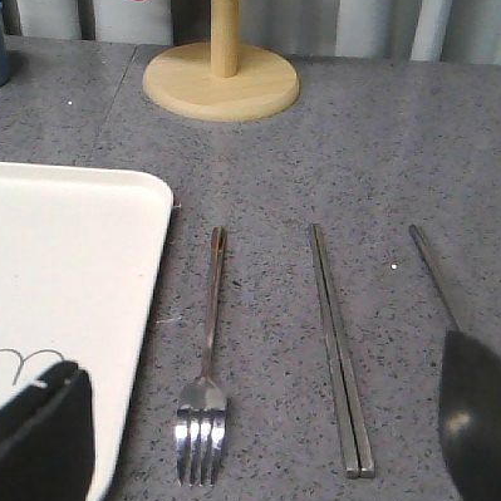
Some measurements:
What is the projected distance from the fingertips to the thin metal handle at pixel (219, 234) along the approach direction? 296 millimetres
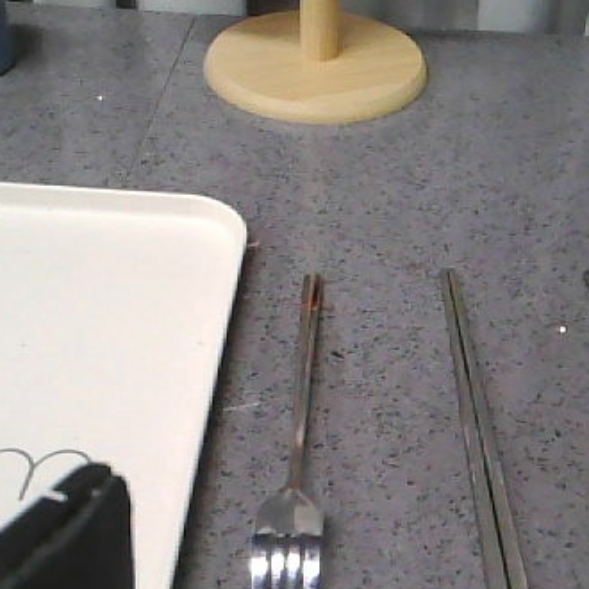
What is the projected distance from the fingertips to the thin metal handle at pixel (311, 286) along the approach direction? 292 millimetres
